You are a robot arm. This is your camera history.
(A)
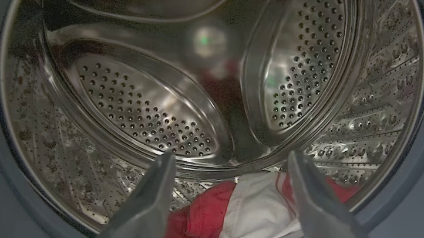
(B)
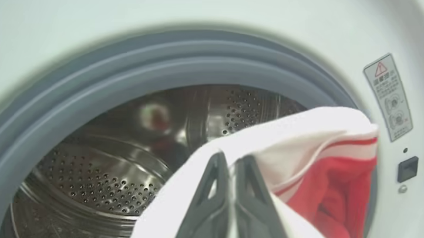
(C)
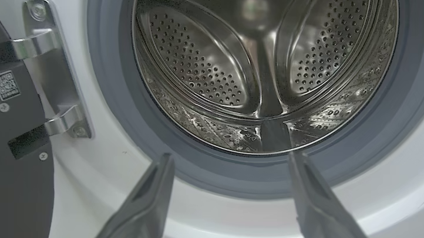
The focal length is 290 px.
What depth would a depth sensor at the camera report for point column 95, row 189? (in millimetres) approx. 362 mm
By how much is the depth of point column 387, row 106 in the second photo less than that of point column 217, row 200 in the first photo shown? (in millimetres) 160 mm
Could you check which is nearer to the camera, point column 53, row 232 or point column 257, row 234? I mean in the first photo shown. point column 53, row 232
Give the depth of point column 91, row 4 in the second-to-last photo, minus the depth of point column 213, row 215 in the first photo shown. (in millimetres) -219 mm
